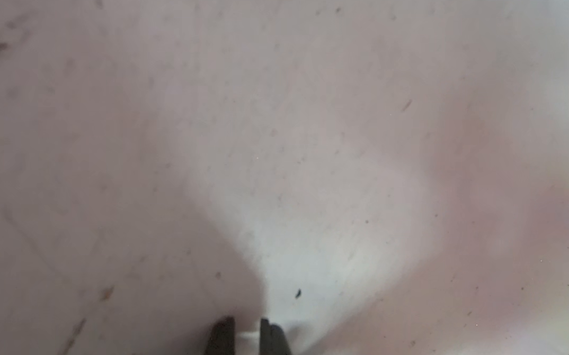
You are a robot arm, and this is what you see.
Along the camera's viewing axis, point (470,113) is 12.4 cm out.
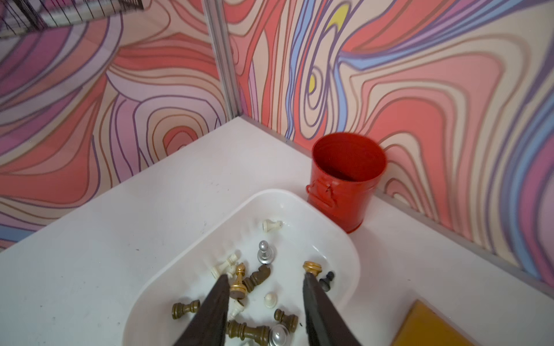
Along the camera's viewing axis, point (217,103) is 57.9 cm out.
